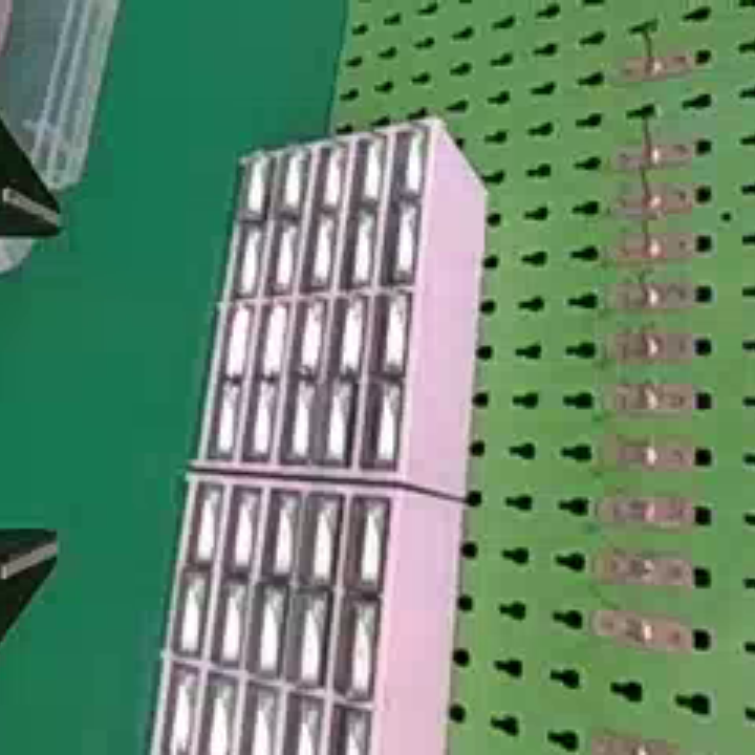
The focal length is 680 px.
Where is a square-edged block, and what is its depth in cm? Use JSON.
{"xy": [344, 366], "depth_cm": 58.8}
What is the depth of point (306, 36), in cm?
83.4
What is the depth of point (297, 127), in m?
0.81
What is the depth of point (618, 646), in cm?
58.0
